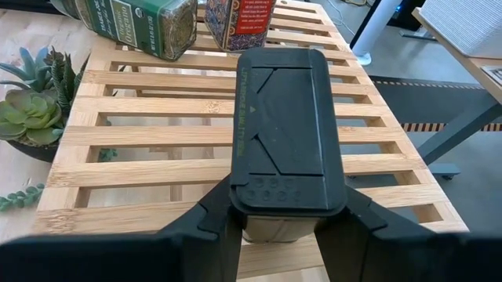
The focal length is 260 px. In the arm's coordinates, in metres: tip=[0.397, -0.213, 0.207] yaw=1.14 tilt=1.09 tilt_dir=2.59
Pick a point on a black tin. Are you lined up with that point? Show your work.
Black tin: pixel (286, 129)
Spot straight below the gripper: (274, 182)
Error right in the picture ≈ -0.009 m (measured in the arm's xy plane; from this camera angle, the point appears right of the landing spot)
Error up in the picture ≈ -0.009 m (measured in the arm's xy plane; from this camera angle, the point appears above the landing spot)
Picture right, in the arm's axes = (cos(yaw), sin(yaw)) = (cos(1.14), sin(1.14)) = (0.418, 0.909)
Picture up, in the arm's axes = (-sin(yaw), cos(yaw)) = (-0.909, 0.418)
Move = error right * picture right + error up * picture up = -0.009 * (0.418, 0.909) + (-0.009) * (-0.909, 0.418) = (0.004, -0.012) m
Target = tip + move = (0.397, -0.213) + (0.004, -0.012) = (0.401, -0.225) m
Distance to move = sqrt(0.004^2 + (-0.012)^2) = 0.013 m
Lined up (within 0.02 m)? 0.013 < 0.02, so yes
